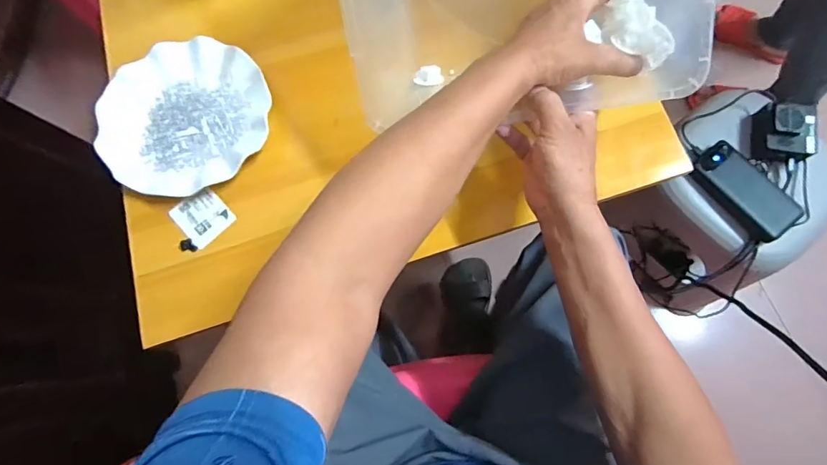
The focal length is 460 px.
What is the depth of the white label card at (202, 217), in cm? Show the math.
Endpoints: (179, 247), (230, 208)
Actual size ≈ 6.9 cm
Apparent size = √((230 − 179)² + (247 − 208)²) = 64 px
Depth = focal length × actual size / apparent size = 460 × 6.9 / 64 = 49.6 cm
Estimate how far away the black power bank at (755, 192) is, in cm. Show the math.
Endpoints: (700, 151), (783, 235)
Actual size ≈ 17.7 cm
Apparent size = √((783 − 700)² + (235 − 151)²) = 118 px
Depth = focal length × actual size / apparent size = 460 × 17.7 / 118 = 69.0 cm
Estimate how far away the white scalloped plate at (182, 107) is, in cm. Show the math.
Endpoints: (95, 110), (271, 110)
Actual size ≈ 19.4 cm
Apparent size = 271 − 95 = 176 px
Depth = focal length × actual size / apparent size = 460 × 19.4 / 176 = 50.7 cm
